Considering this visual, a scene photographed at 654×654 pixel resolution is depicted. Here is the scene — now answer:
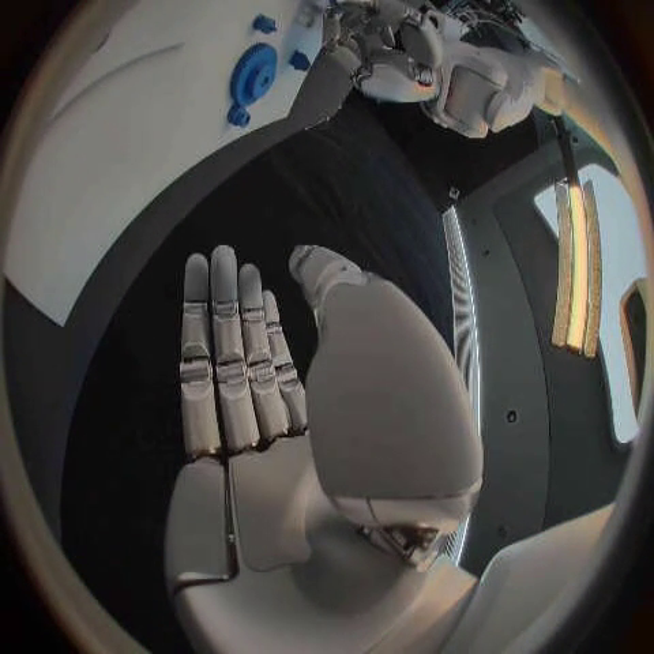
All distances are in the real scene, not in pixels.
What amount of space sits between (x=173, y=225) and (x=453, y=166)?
315.0cm

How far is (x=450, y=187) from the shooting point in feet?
6.705

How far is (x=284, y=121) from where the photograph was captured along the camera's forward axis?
0.881 feet

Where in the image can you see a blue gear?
[254, 71]

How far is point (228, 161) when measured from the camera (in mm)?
216

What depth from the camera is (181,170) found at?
0.436 ft

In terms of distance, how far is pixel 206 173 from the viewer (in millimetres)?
189

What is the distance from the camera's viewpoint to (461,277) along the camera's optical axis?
162.9 centimetres

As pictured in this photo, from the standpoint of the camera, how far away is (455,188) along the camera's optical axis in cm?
201.3

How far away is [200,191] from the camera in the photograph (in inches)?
7.96

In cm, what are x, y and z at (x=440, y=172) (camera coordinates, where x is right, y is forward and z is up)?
(172.1, 198.4, 180.0)

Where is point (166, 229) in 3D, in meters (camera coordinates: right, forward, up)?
(-0.199, 0.174, 0.100)
